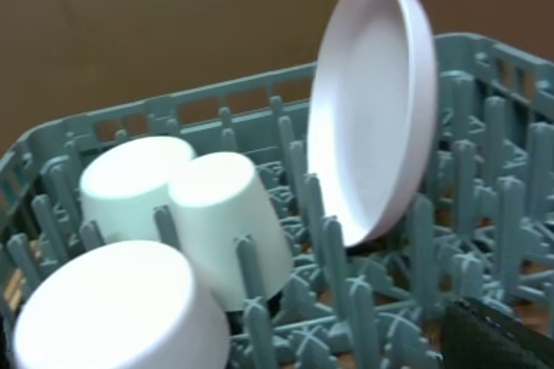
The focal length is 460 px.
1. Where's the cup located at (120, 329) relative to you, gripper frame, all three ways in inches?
1.9in to the left / 3.8in down / 3.5in forward
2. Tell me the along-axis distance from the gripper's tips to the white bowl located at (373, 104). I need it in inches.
Approx. 9.8in
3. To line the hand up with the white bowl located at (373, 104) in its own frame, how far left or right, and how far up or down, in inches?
4.3in to the right / 1.5in down
